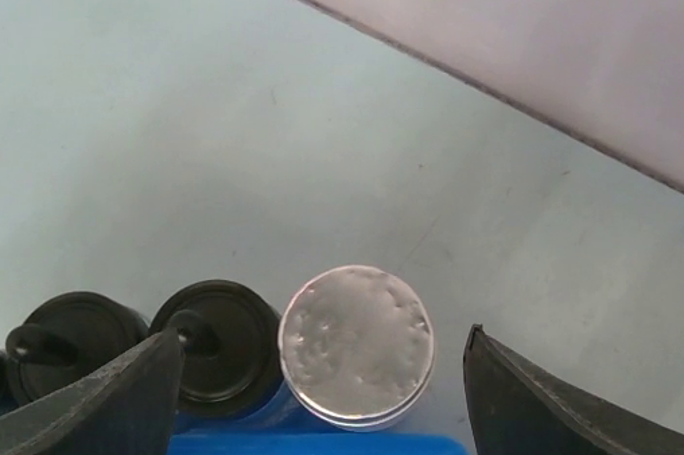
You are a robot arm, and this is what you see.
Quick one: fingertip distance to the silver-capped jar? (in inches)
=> The silver-capped jar lies roughly 2.4 inches from the fingertips.
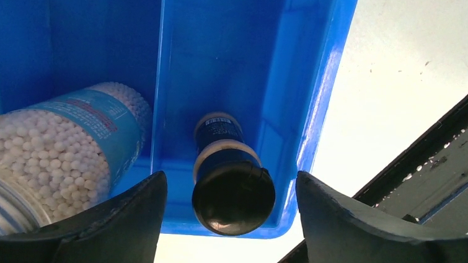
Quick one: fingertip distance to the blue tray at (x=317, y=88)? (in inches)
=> The blue tray at (x=317, y=88) lies roughly 2.6 inches from the fingertips.
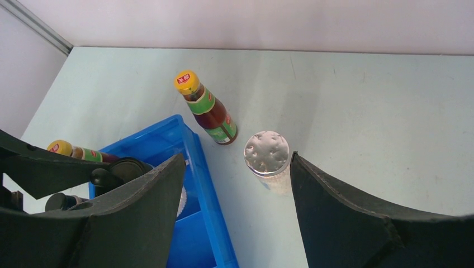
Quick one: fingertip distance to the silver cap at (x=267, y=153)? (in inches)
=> The silver cap at (x=267, y=153) lies roughly 5.9 inches from the fingertips.
